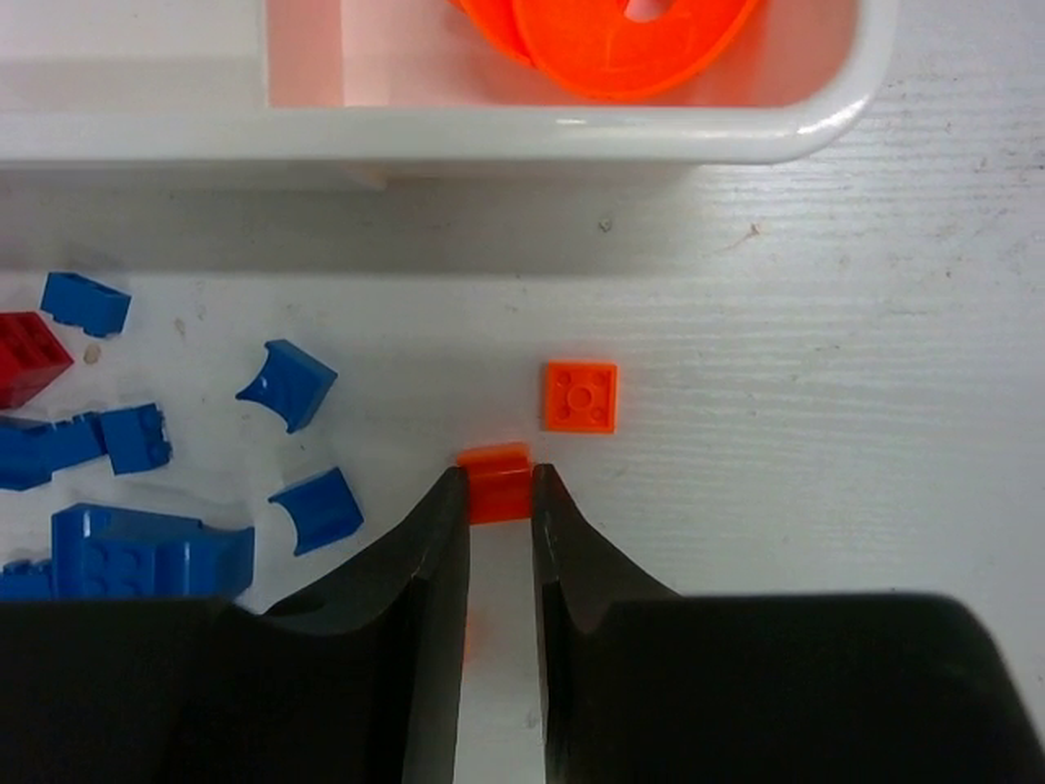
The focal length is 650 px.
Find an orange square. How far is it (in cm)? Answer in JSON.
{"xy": [578, 387], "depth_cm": 14.8}
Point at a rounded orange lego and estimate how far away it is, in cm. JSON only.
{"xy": [608, 56], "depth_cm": 12.2}
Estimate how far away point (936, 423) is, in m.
0.147
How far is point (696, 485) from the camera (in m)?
0.153
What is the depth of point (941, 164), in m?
0.138
